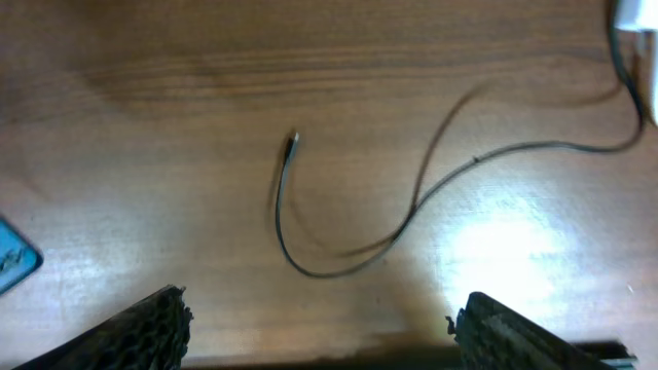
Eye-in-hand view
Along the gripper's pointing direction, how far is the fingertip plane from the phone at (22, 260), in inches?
8.7 inches
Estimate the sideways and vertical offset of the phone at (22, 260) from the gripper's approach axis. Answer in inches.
13.2 inches to the left / 6.2 inches down
